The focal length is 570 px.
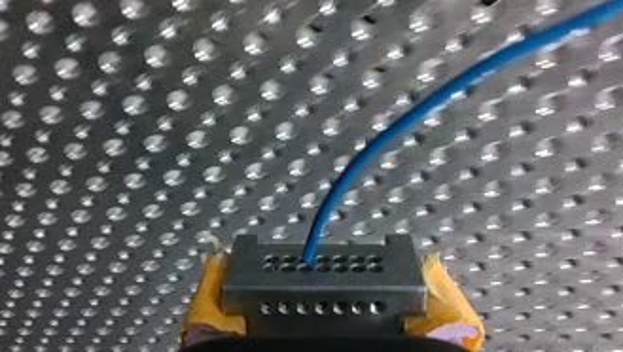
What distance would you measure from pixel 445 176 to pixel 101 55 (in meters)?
0.146

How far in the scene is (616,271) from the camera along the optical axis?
26.1 cm

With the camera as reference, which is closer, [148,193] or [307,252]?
[307,252]

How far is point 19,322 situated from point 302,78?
274 millimetres

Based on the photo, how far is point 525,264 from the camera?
0.269m

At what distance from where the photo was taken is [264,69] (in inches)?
8.53

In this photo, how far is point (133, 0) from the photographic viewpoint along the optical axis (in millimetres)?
206

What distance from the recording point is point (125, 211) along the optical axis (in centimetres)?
28.2

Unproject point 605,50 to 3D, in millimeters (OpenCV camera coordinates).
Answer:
(99, -42, 194)

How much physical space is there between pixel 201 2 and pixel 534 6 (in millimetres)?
112

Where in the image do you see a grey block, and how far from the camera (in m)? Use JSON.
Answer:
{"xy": [381, 284], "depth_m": 0.112}

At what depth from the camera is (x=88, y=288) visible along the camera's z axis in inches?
13.05

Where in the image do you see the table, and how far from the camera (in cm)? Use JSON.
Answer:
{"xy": [99, 140], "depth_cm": 25.3}

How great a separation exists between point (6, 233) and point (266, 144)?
0.167m

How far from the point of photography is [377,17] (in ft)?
0.647

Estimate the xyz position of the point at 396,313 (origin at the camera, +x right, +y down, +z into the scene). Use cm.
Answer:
(1.7, 2.8, 11.3)

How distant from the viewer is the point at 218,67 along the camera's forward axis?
0.719 feet

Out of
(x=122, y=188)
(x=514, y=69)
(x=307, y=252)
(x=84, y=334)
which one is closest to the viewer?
(x=307, y=252)

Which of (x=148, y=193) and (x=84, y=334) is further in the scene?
(x=84, y=334)

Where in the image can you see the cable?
(402, 123)
